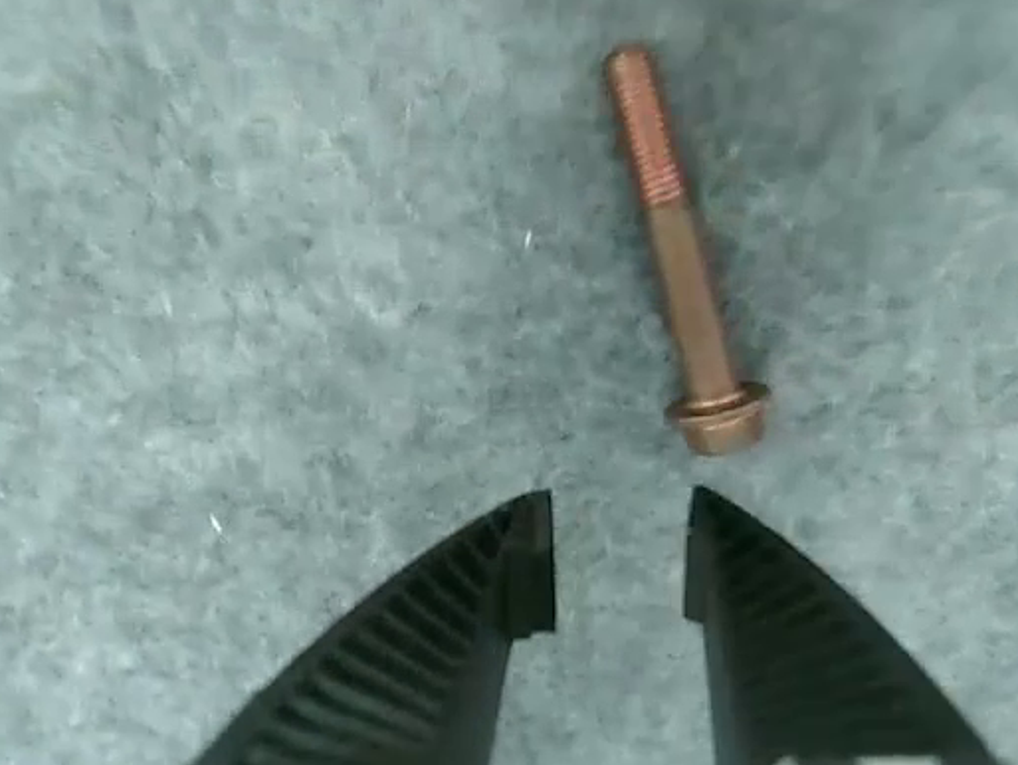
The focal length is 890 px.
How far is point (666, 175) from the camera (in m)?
0.160
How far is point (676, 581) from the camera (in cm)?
18.9
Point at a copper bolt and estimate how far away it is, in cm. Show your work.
Position in the image: (719, 409)
Edges: (606, 82), (734, 451)
Size in pixels = √((734 − 606)² + (451 − 82)²) = 391 px
True size ≈ 7.2 cm
Distance = focal length × true size / size in pixels = 890 × 7.2 / 391 = 16.4 cm
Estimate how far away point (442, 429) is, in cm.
17.5
